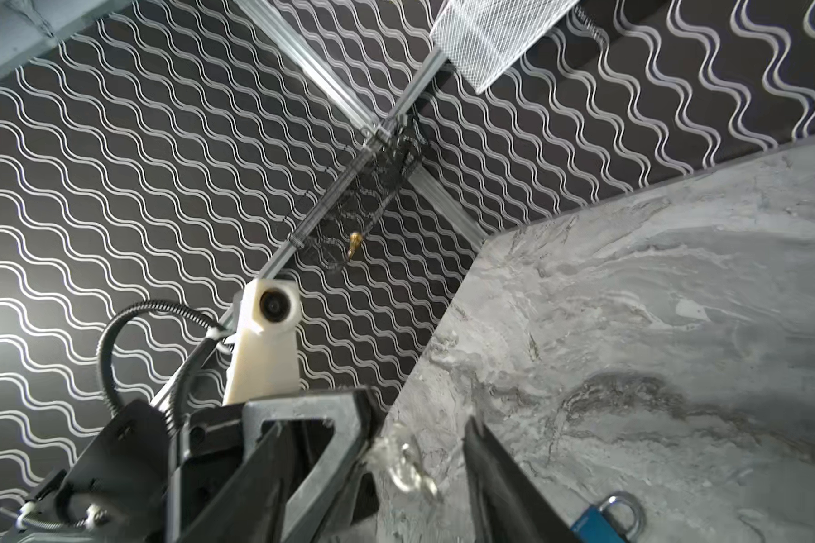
**Question:** What is the depth gap between the gripper fingertips and the blue padlock, along the approach direction only? (Unit: centimeters) Leave out the unit.
**Answer:** 8.2

**Question:** Report the blue padlock's offset above or below the gripper's aim line in the gripper's own frame. (Unit: centimeters)
**Answer:** 23.6 down

**Question:** How far is the blue padlock displaced sideways from the gripper fingers? (Unit: centimeters)
**Answer:** 19.3 to the right

